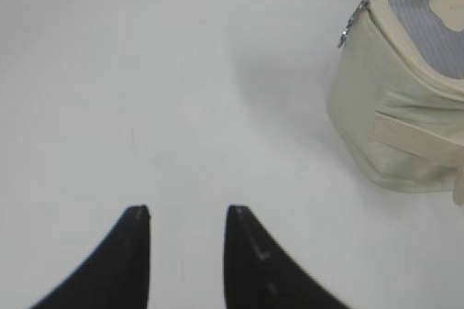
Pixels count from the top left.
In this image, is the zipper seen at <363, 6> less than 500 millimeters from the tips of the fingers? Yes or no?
yes

